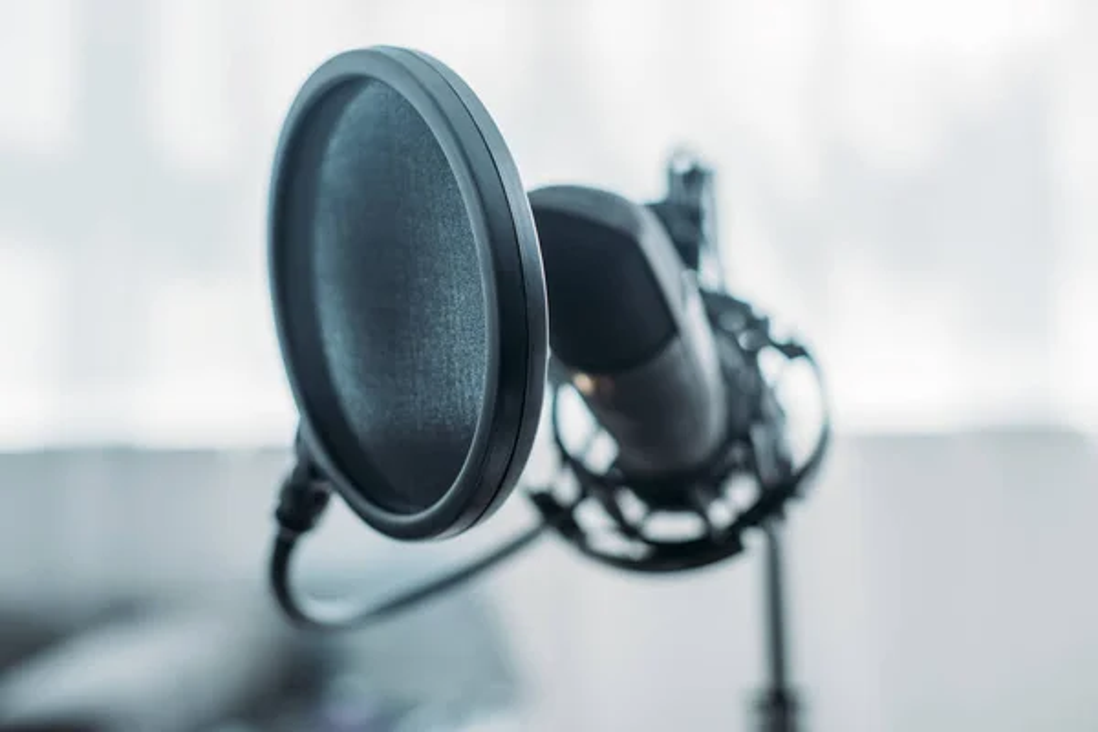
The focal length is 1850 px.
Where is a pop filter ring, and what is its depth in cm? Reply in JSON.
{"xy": [496, 280], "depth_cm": 54.5}
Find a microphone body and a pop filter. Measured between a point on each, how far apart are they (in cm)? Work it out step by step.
Microphone body: pixel (630, 330), depth ≈ 65.7 cm
Pop filter: pixel (405, 293), depth ≈ 63.3 cm
Difference in the image plane ≈ 7.9 cm
Depth difference = 65.7 - 63.3 = 2.4 cm
Total distance = √(difference in the image plane² + depth difference²) = √(7.9² + 2.4²) = 8.3 cm
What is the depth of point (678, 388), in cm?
68.7
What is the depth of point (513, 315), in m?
0.548
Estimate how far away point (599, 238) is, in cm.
63.8
